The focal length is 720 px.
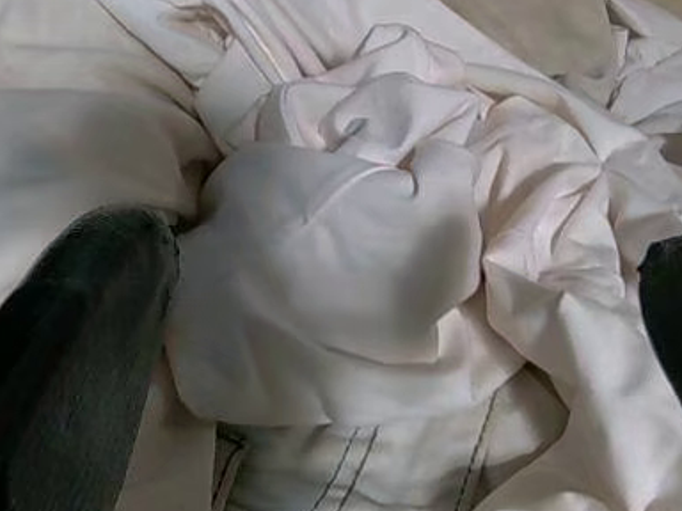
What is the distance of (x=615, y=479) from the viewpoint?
163mm

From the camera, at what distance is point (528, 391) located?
0.20 m

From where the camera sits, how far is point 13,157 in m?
0.17

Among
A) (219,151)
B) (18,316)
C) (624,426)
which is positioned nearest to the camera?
(18,316)

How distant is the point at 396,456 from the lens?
190mm

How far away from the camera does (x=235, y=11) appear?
219mm

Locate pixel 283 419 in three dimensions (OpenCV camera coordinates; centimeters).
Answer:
(-1.5, 4.1, 18.3)

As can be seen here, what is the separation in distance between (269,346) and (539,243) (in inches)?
3.29

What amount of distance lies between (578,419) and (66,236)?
129 mm

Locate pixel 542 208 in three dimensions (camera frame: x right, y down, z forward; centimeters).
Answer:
(6.1, -1.4, 21.6)

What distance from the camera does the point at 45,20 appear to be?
196 mm

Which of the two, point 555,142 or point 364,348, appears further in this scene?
point 555,142

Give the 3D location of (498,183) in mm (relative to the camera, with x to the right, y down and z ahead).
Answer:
(49, -22, 219)

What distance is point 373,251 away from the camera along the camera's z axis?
0.573ft

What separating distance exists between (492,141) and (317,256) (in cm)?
8.0

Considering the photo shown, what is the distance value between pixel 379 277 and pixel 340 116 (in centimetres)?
4.9

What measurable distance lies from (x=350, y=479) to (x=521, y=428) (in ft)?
0.16

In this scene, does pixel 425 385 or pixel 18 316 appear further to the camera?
pixel 425 385

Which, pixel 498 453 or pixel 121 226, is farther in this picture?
pixel 498 453

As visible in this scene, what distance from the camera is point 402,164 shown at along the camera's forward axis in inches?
7.35

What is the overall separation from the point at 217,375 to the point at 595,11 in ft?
0.93

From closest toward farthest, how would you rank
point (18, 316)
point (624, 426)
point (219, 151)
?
point (18, 316)
point (624, 426)
point (219, 151)

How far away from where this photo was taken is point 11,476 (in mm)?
60
